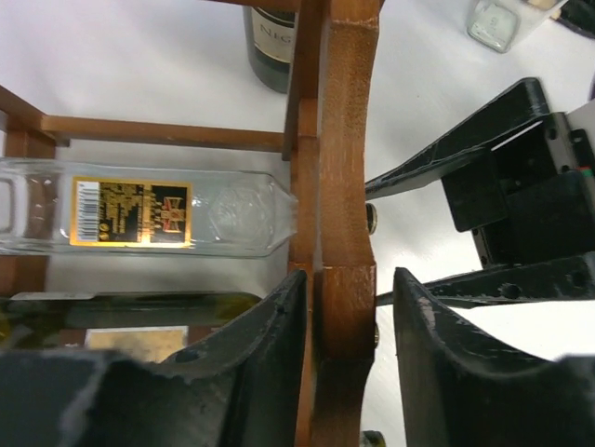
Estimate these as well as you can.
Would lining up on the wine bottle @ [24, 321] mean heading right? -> No.
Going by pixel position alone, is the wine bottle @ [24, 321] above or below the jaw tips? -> Below.
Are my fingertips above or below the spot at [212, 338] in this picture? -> Above.
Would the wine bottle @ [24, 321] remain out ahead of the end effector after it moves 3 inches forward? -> No.
